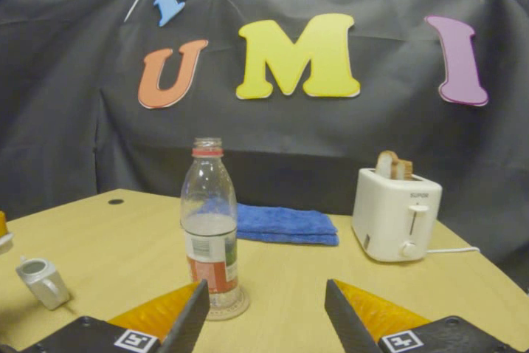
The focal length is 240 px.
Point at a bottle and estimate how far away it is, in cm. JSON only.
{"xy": [206, 207], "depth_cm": 23.4}
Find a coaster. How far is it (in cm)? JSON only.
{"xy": [223, 313], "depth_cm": 24.9}
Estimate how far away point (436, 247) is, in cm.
40.6
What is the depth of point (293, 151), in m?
0.647
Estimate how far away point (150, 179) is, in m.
0.864
